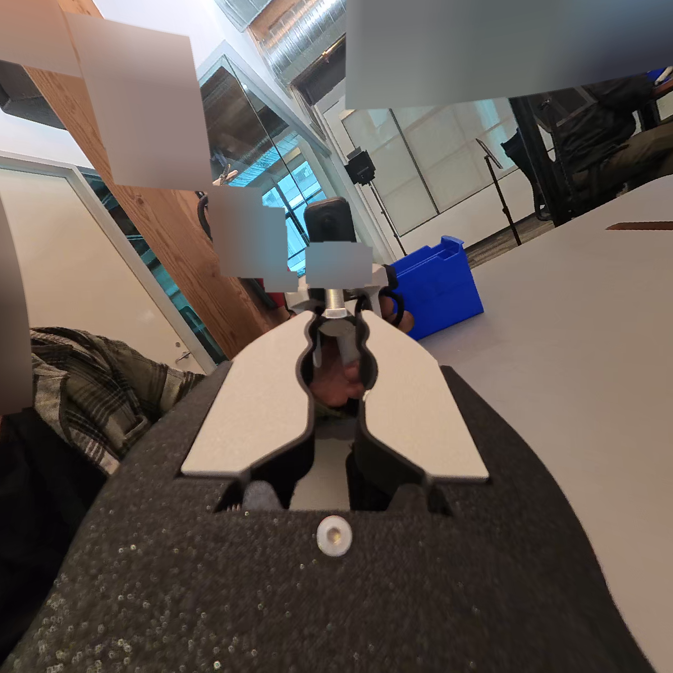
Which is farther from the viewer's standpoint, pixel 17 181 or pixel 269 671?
pixel 17 181

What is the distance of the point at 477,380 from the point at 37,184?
8.914ft

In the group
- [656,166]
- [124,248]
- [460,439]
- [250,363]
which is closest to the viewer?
[460,439]

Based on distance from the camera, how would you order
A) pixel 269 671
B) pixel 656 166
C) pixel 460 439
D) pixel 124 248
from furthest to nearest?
1. pixel 124 248
2. pixel 656 166
3. pixel 460 439
4. pixel 269 671

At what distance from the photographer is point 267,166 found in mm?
4131

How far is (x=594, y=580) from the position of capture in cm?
4.8

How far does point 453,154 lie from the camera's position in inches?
172.09

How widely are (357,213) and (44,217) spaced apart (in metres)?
3.47

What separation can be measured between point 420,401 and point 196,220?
0.83m

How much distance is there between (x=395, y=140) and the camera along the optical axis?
444.5 centimetres

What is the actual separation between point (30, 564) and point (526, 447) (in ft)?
1.28

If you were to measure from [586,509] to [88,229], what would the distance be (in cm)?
271.7

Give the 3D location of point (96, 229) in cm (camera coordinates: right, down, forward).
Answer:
(-169.1, -75.5, 204.5)

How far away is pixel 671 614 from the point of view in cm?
10.1

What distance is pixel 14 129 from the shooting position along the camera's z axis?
1.76m

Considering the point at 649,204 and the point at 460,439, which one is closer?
the point at 460,439

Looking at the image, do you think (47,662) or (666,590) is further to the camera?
(666,590)

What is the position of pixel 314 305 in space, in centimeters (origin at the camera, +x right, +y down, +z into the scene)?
(-1.3, -1.8, 16.7)

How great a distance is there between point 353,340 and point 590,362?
0.18 metres

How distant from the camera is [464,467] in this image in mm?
64

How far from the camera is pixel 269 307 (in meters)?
0.82

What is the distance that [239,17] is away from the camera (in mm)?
2136

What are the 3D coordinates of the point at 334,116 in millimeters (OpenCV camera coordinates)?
(-36, -3313, 4369)
